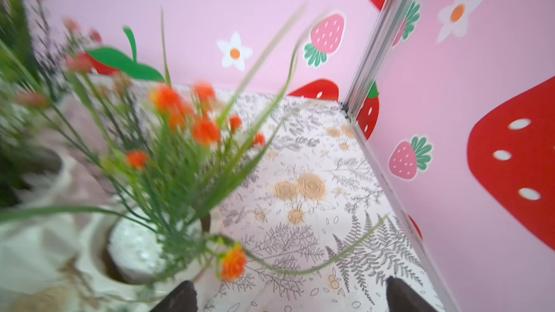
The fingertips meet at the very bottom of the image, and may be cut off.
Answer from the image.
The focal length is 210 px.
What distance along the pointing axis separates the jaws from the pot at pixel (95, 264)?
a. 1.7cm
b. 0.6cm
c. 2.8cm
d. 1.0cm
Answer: c
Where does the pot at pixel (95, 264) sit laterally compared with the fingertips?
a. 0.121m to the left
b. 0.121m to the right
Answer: a
